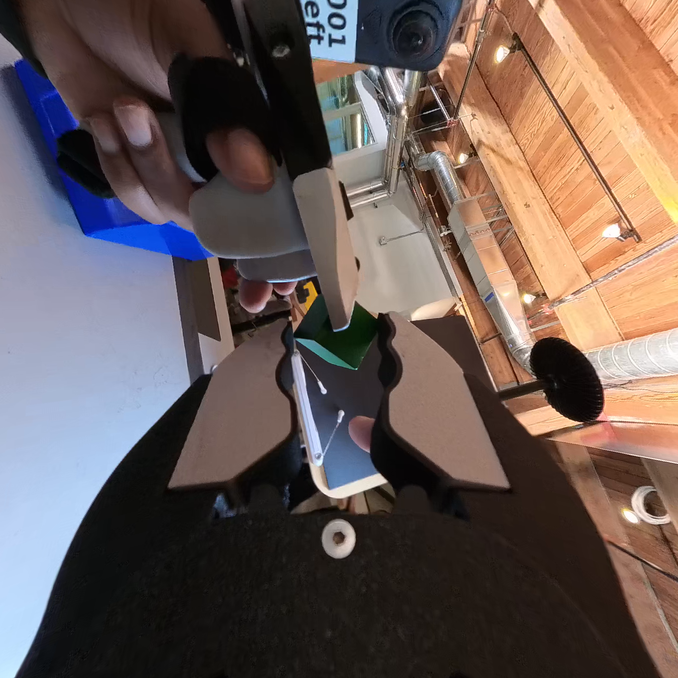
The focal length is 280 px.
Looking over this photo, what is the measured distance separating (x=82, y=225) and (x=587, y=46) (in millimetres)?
3159

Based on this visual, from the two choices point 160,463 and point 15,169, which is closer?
point 160,463

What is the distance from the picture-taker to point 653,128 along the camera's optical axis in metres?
1.75

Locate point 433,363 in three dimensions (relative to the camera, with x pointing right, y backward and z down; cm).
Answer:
(3.2, -9.6, 0.8)

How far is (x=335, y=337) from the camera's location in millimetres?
117

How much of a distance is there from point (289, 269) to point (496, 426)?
119mm

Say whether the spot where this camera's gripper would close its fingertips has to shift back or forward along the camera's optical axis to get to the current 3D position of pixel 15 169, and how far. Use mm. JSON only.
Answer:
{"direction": "forward", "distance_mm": 133}

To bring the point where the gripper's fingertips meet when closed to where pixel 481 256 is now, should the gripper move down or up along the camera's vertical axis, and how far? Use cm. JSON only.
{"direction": "up", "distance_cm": 91.8}

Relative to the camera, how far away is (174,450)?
0.07 metres

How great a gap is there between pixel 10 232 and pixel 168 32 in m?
0.29

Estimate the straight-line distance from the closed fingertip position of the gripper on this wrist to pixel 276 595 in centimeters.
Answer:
11.2

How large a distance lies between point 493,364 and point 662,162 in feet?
11.14

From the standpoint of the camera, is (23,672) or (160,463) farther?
(160,463)

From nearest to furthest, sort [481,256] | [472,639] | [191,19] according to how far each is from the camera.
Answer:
[472,639]
[191,19]
[481,256]

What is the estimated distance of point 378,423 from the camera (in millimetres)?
80

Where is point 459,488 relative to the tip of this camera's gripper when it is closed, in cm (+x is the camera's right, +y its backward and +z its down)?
(2.7, 8.3, 4.1)

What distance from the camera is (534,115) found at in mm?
2939

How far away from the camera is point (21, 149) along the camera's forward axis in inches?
11.38

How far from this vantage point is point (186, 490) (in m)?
0.06

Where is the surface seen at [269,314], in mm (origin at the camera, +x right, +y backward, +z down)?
(-539, -2219, -191)

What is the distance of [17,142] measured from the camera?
287mm

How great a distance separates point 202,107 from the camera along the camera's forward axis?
8.9 cm

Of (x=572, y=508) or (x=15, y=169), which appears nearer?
(x=572, y=508)

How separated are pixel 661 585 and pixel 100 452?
204.06 inches

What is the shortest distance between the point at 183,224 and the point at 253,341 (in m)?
0.08

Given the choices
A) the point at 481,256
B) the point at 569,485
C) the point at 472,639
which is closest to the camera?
the point at 472,639

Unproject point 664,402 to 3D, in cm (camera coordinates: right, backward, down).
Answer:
(219.0, -191.2, 42.6)
